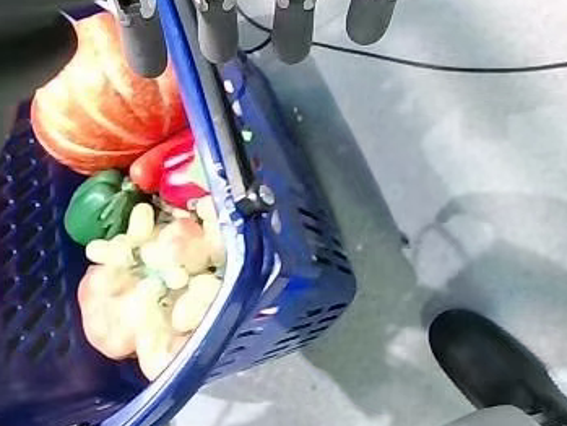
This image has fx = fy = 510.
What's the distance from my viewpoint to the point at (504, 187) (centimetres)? 60
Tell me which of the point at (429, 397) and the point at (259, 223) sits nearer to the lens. point at (259, 223)
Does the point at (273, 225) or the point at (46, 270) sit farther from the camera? point at (46, 270)
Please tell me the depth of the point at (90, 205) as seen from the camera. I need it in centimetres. 53
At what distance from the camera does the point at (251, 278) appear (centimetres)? 29
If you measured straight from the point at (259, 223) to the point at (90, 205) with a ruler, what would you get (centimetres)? 30
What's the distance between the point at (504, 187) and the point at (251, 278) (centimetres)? 42
